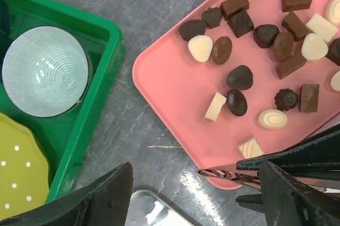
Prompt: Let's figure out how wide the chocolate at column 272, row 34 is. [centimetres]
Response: 3

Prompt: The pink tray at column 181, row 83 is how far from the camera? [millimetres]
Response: 373

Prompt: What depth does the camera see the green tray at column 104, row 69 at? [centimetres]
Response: 32

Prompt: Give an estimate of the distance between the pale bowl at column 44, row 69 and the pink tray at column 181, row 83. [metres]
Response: 0.18

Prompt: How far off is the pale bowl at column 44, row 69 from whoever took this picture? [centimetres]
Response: 36

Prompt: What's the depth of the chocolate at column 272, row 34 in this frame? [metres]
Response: 0.35

